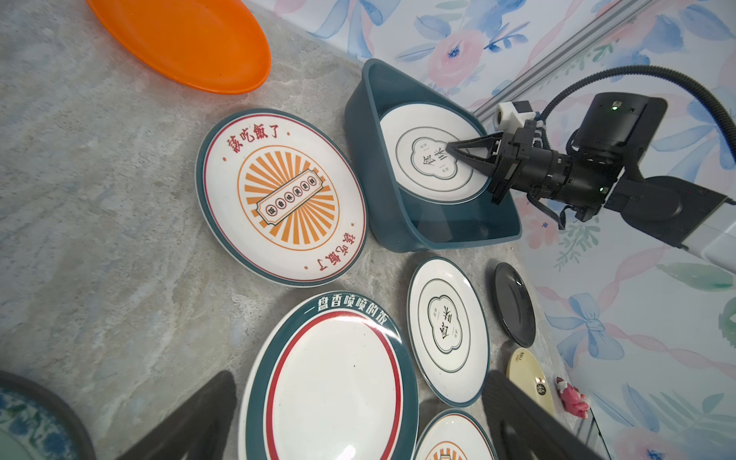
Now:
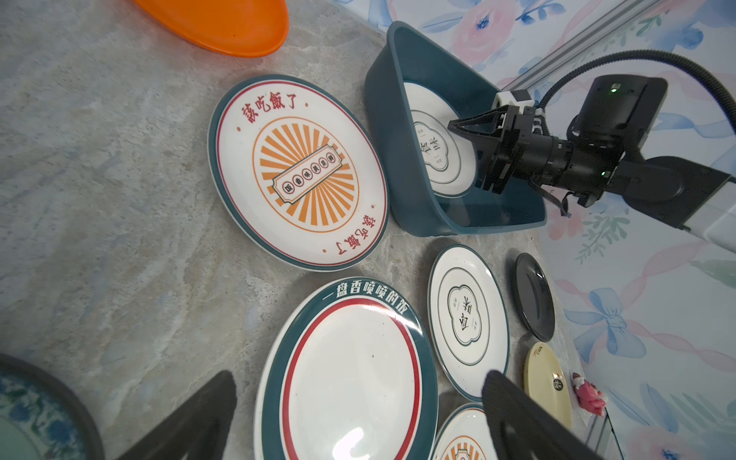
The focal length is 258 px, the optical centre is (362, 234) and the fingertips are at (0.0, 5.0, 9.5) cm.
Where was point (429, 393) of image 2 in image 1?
[410, 400]
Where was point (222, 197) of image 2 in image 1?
[208, 220]
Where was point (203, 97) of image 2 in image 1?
[191, 132]
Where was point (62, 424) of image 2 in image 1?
[58, 436]
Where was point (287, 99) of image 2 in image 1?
[270, 130]
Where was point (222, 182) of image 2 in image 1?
[208, 207]
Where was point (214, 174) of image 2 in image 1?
[201, 200]
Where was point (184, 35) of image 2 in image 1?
[174, 77]
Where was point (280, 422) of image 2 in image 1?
[264, 430]
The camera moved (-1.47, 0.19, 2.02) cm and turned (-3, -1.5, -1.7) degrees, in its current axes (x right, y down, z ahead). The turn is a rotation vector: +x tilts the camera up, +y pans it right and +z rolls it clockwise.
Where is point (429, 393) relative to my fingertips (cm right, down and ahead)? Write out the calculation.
Same point in image 1: (410, 400)
Lens distortion: small
With the camera's turn undone = (410, 400) rotated by (3, 1.5, 1.7) degrees = (411, 384)
Parallax in x = 411 - 429 = -18 px
Pixels from centre = 411 - 362 = 49 px
Depth = (focal length * move right - pixels from centre * move ahead) / parallax = (258 * (-1.47) - 49 * 2.02) / (-18) = (-379.26 - 98.98) / (-18) = -478.24 / (-18) = 26.6 cm
Right of the camera: about 6.9 cm
Down from the camera: about 15.4 cm
From the fingertips = (right, down, depth) - fingertips = (6.9, 15.4, 26.6) - (0.0, 5.0, 9.5) = (6.9, 10.4, 17.1) cm
Would the fingertips close on that exact spot? no
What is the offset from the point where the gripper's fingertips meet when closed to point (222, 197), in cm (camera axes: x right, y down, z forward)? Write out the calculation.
Same point in image 1: (208, 220)
Lens distortion: small
With the camera's turn undone = (208, 220) rotated by (3, 1.5, 1.7) degrees = (217, 202)
Parallax in x = 217 - 222 = -5 px, too small to triangulate
Depth: about 18.4 cm
Right of the camera = (x - centre x) * depth / focal length = (222 - 362) * 18.4 / 258 = -10.0 cm
Down from the camera = (y - centre y) * depth / focal length = (197 - 234) * 18.4 / 258 = -2.6 cm
From the fingertips = (right, down, depth) - fingertips = (-10.0, -2.6, 18.4) - (0.0, 5.0, 9.5) = (-10.0, -7.6, 8.9) cm
Would the fingertips close on that exact spot? no
